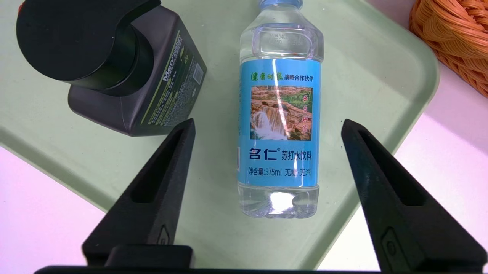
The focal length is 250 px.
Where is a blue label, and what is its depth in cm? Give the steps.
Position in the image: (280, 81)
Opposite edges: (277, 186), (281, 59)
Span in the image = sqrt((281 - 277)^2 + (186 - 59)^2) = 127 px
Real span: about 8.2 cm
Distance from the camera = focal length * real span / span in the image = 250 * 8.2 / 127 = 16.1 cm
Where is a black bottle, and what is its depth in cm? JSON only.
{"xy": [111, 46], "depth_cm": 7.9}
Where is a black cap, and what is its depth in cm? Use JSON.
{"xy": [84, 46], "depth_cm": 7.8}
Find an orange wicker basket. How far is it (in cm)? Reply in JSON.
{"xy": [448, 21], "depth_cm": 14.1}
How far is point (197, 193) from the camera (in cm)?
21.9
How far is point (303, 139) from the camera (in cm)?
16.0
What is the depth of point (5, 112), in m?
0.213
